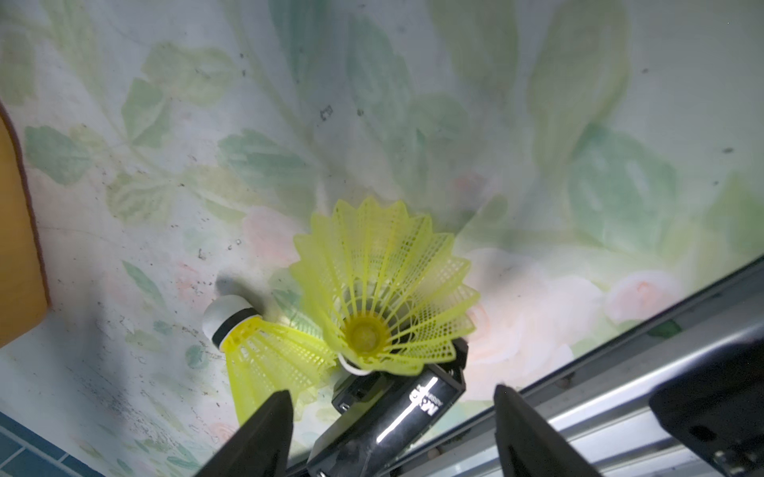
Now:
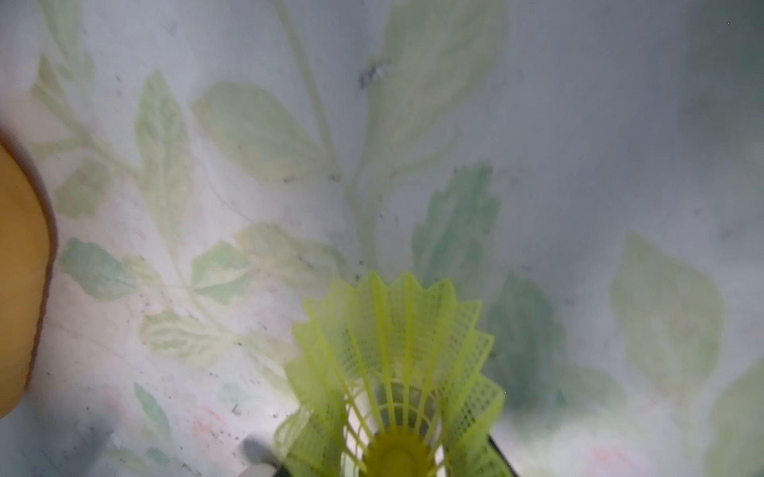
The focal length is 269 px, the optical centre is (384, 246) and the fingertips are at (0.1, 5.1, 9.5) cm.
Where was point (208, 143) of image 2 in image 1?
out of view
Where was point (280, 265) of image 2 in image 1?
[185, 86]
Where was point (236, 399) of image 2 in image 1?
[197, 244]
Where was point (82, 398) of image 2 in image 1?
[91, 294]
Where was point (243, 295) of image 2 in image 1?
[169, 131]
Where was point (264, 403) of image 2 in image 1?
[218, 238]
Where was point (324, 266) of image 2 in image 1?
[217, 72]
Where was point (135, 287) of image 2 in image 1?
[89, 159]
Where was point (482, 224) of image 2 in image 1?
out of view
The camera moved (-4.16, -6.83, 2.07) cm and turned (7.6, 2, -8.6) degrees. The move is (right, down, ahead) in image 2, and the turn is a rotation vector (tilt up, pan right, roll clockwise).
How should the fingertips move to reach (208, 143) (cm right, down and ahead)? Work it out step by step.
In image 1: out of view, so can't triangulate
Depth ~ 9.4 cm
Right of the camera ~ -6.2 cm
Down from the camera ~ -3.4 cm
Offset = (right, down, depth) - fingertips = (-6.2, -3.4, 9.4) - (0.1, 5.1, 9.5) = (-6.3, -8.5, -0.1) cm
If I closed now, would that point be between the fingertips? no
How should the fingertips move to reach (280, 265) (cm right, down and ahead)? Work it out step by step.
In image 1: (185, 86)
Lens distortion: small
With the camera's turn undone = (185, 86) rotated by (-7.6, -2, 8.6) degrees = (208, 101)
Disparity in y = 101 - 265 = -164 px
Pixels from centre = 101 - 246 = -145 px
Depth = (focal length * move down - pixels from centre * move ahead) / disparity = (269 * (-6.83) - (-145) * 2.07) / (-164) = (-1837.27 - (-300.15)) / (-164) = -1537.12 / (-164) = 9.4 cm
Right of the camera = (x - centre x) * depth / focal length = (280 - 384) * 9.4 / 269 = -3.6 cm
Down from the camera = (y - centre y) * depth / focal length = (265 - 246) * 9.4 / 269 = 0.7 cm
Offset = (right, down, depth) - fingertips = (-3.6, 0.7, 9.4) - (0.1, 5.1, 9.5) = (-3.7, -4.4, -0.1) cm
If I closed now, would that point be between the fingertips? no
